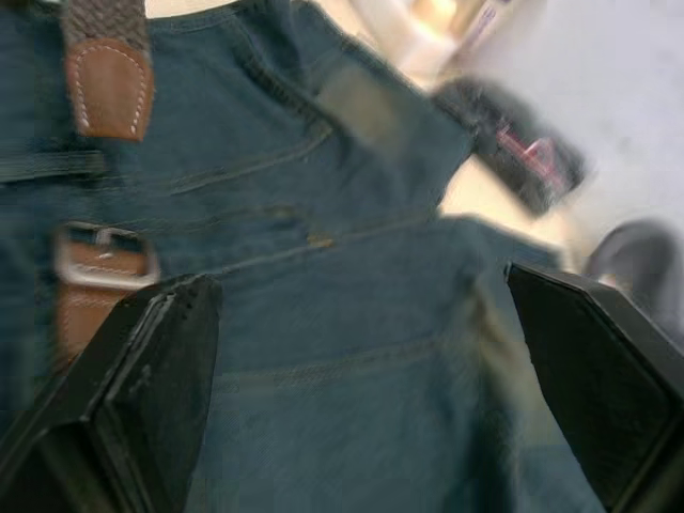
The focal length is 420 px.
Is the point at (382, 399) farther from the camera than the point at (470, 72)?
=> No
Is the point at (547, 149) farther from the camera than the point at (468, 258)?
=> Yes
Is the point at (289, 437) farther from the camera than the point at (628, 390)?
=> Yes
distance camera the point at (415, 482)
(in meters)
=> 0.245 m
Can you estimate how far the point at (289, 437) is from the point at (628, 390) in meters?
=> 0.193 m
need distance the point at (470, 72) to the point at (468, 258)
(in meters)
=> 0.376 m
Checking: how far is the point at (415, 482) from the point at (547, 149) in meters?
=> 0.464 m
